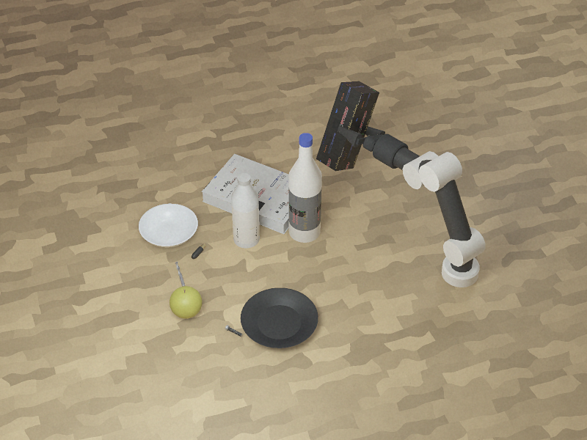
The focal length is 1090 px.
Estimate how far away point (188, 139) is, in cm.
286.8
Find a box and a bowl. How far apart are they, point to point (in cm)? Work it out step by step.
Box: pixel (350, 117), depth ≈ 259.3 cm
Bowl: pixel (168, 225), depth ≈ 264.4 cm
Offset in the image plane ≈ 50.7 cm
Depth offset = 264.4 − 259.3 = 5.1 cm
Distance = √(offset in the image plane² + depth offset²) = √(50.7² + 5.1²) = 51.0 cm
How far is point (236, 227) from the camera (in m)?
2.558
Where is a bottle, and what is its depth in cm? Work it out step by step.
Location: (304, 194)
Opposite edges: (289, 187), (321, 187)
Size in pixels = 321 − 289 = 32 px
Real size ≈ 7.2 cm
Depth = focal length × real size ÷ size in pixels = 1090 × 7.2 ÷ 32 = 245.2 cm
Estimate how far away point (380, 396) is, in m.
2.302
